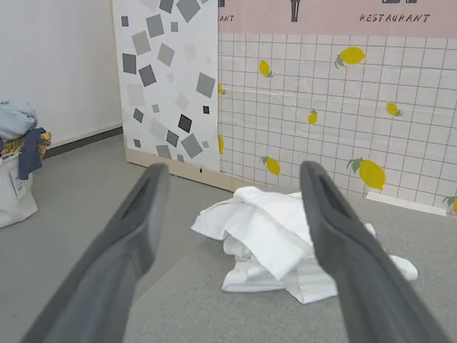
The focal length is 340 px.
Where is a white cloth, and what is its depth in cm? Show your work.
Position in the image: (255, 220)
Edges: (238, 190), (276, 289)
Span in the image = √((276 − 238)² + (289 − 190)²) = 106 px
Real span ≈ 12.2 cm
Distance from the camera = focal length × real span / span in the image = 340 × 12.2 / 106 = 39.1 cm
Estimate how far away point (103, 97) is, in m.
1.924
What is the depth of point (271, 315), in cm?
34.6
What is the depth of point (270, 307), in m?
0.357
